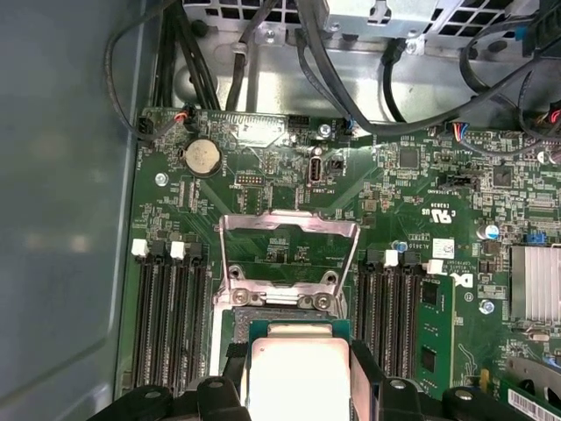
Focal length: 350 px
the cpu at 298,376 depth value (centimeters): 14
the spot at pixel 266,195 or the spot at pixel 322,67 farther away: spot at pixel 266,195
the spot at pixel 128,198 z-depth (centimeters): 20
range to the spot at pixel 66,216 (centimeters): 14
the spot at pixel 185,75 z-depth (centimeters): 23
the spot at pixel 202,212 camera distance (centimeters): 20
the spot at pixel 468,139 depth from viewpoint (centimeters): 21
